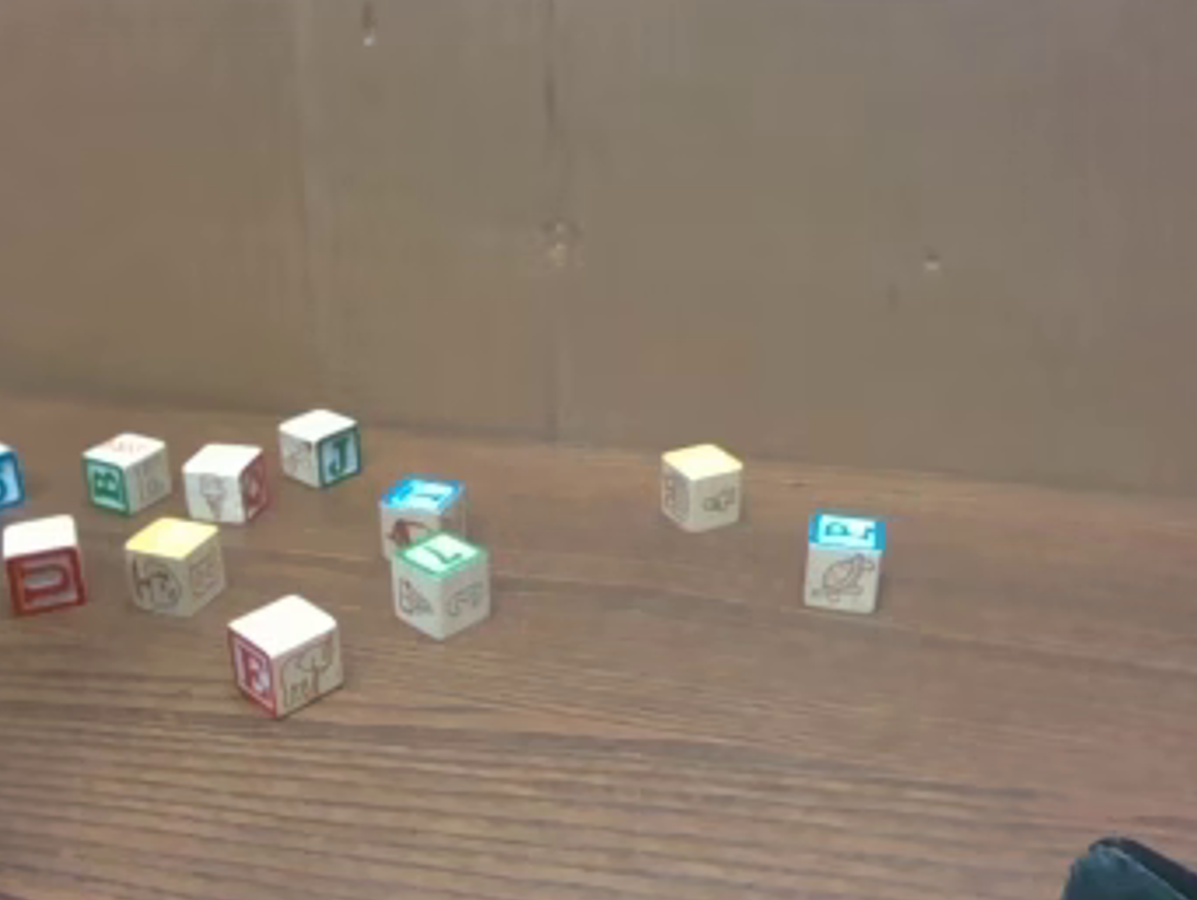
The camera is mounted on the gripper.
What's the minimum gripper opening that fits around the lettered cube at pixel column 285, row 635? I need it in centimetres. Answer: 4.2
